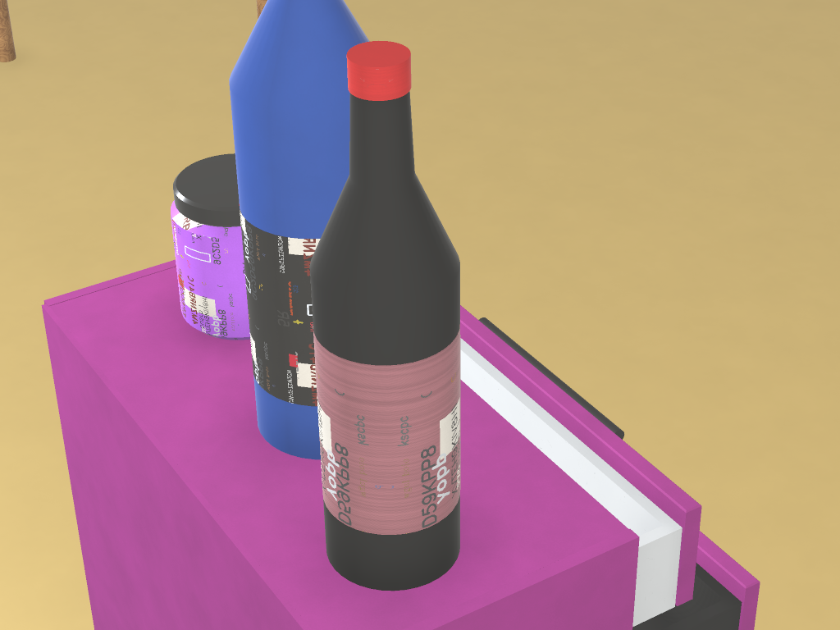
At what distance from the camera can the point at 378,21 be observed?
247.0cm

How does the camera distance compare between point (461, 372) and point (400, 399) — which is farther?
point (461, 372)

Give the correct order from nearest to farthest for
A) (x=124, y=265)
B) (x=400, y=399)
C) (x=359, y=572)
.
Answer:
(x=400, y=399) → (x=359, y=572) → (x=124, y=265)

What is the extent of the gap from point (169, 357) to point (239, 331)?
1.92 inches

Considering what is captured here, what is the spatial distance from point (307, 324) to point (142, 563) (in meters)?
0.272

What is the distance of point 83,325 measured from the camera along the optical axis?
3.744 ft

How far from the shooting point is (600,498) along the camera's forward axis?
3.443 ft

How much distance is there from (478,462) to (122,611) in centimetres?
36.1

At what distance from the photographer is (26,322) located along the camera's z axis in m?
1.802

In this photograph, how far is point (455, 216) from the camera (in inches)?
77.99

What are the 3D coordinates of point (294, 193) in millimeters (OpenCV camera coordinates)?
(-68, -66, 913)

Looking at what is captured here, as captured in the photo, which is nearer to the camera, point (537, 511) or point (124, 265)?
point (537, 511)

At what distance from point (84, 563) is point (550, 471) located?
454 mm

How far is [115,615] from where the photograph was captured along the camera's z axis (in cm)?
125.4

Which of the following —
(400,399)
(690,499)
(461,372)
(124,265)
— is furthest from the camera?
(124,265)

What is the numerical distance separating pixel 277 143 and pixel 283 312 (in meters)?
0.109

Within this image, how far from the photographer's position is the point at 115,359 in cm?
110.6

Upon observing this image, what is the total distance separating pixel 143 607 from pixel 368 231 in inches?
18.57

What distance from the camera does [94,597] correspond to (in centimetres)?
129.5

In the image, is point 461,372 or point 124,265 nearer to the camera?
point 461,372

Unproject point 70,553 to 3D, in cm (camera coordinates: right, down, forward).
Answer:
(-31.0, 21.2, 148.7)

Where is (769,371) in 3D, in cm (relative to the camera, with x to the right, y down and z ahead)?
(35.6, 5.7, 170.7)

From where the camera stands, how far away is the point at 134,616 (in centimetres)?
120.4
